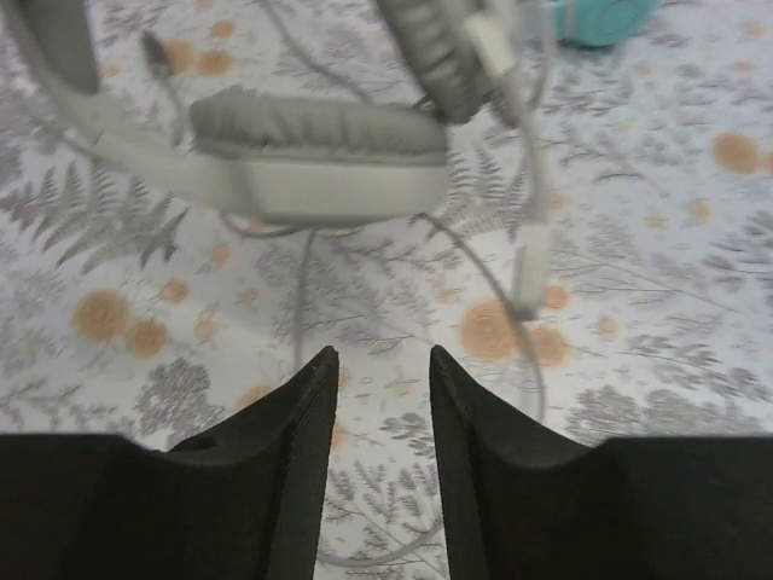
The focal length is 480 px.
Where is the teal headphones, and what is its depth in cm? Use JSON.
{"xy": [604, 18], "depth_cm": 38.2}
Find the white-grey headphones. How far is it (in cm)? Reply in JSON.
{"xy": [314, 169], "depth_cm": 17.7}
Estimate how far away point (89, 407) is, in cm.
33.3
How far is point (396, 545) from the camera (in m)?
0.31
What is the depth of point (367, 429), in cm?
33.0
